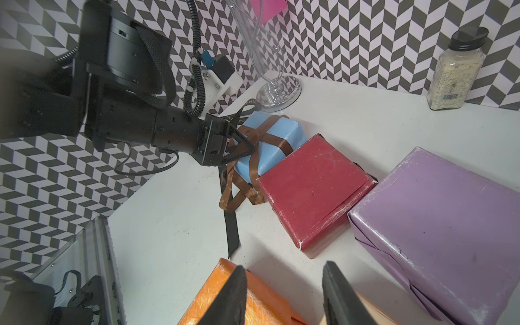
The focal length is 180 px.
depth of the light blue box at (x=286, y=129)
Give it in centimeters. 35.2 cm
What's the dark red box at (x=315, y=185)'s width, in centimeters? 13.3 cm
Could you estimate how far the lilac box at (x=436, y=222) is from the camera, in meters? 0.193 m
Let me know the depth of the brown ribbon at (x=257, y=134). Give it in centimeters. 37.3 cm
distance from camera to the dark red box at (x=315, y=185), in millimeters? 266 mm
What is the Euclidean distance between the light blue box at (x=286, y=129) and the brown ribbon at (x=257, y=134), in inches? 2.4 in
